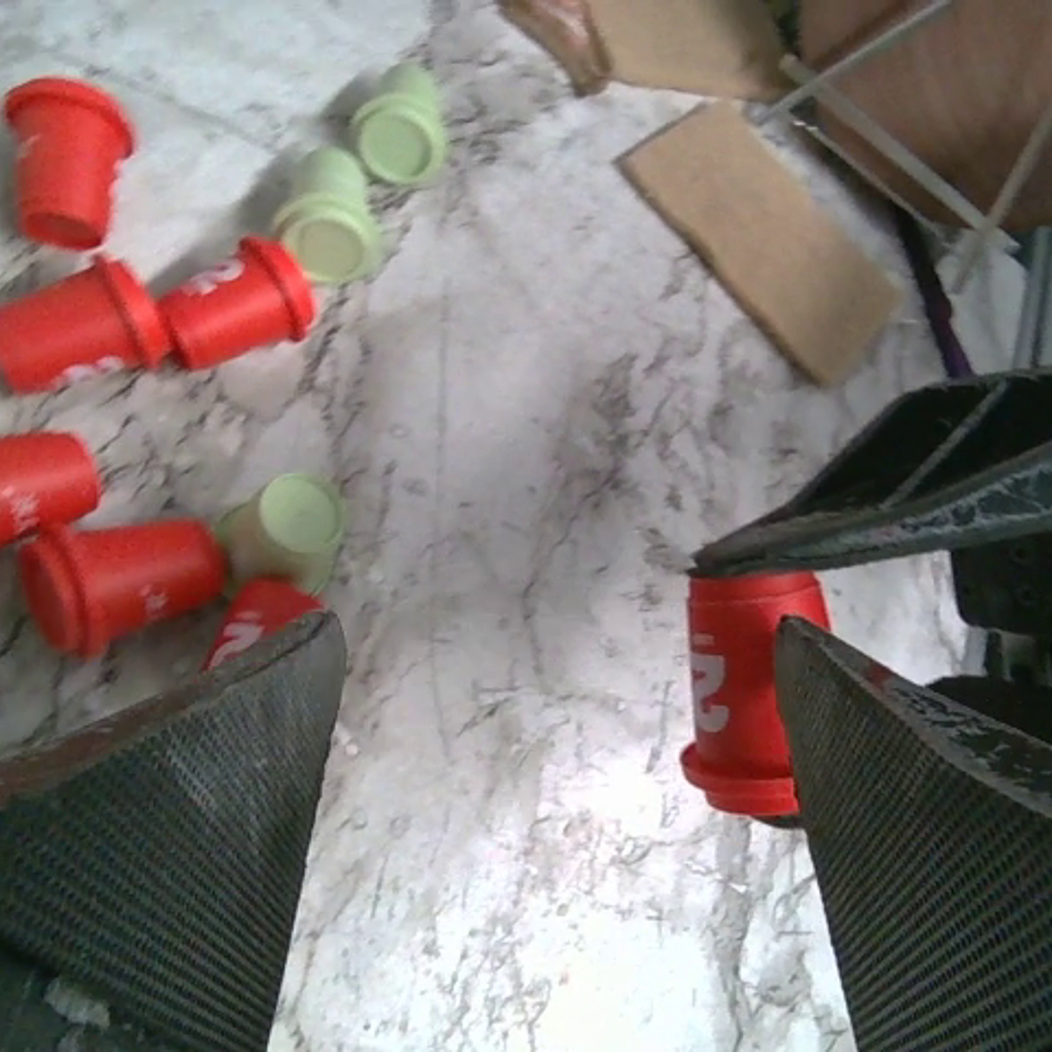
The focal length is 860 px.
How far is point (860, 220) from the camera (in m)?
0.50
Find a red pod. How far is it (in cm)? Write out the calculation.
Pixel: (737, 757)
Edge pixels: (749, 814), (759, 575)
Size in the image = √((759 - 749)² + (814 - 575)²) = 239 px
True size ≈ 4.4 cm
Depth = focal length × true size / size in the image = 860 × 4.4 / 239 = 15.8 cm
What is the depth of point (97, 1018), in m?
0.08
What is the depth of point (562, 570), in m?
0.32
